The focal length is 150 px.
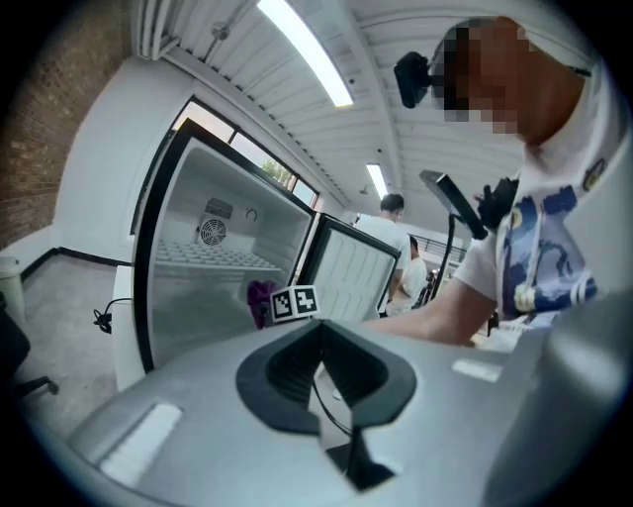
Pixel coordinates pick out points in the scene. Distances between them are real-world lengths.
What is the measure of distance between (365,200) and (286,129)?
8.532 ft

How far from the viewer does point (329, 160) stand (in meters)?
2.584

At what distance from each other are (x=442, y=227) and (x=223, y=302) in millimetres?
4068

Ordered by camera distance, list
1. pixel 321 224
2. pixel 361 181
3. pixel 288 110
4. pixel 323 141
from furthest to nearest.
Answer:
pixel 361 181, pixel 323 141, pixel 288 110, pixel 321 224

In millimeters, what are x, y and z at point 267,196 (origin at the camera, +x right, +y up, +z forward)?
(-114, 116, 317)

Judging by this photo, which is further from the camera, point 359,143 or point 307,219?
point 359,143

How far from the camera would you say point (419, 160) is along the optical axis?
1.662 m

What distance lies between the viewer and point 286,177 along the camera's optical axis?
2869 millimetres

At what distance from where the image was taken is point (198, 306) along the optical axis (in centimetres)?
37.3

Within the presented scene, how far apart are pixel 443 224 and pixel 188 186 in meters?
4.118

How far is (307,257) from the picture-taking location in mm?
410

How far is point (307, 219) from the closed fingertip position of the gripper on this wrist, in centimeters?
34.0

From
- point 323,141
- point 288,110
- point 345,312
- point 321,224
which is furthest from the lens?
point 323,141

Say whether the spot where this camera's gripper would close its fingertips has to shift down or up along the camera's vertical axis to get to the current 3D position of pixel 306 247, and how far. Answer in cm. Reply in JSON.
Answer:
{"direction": "up", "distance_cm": 5.7}

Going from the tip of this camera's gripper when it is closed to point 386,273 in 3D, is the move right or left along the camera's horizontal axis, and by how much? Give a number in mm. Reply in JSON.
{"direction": "right", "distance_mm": 251}

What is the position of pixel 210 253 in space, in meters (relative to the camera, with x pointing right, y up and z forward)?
(-0.260, -0.014, 0.315)

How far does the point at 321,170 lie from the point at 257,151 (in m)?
1.392

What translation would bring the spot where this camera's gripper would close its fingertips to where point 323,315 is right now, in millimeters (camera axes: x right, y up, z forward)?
(11, -167, 355)

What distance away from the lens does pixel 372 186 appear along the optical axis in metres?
2.940

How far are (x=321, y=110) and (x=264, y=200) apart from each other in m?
1.934

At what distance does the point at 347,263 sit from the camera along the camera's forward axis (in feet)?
1.526

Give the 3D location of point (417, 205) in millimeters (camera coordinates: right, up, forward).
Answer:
(2121, 912, 2788)

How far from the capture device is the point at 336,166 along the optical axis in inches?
106.23

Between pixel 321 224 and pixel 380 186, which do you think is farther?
pixel 380 186

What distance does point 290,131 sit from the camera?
2.035 metres

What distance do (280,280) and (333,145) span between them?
2.421m
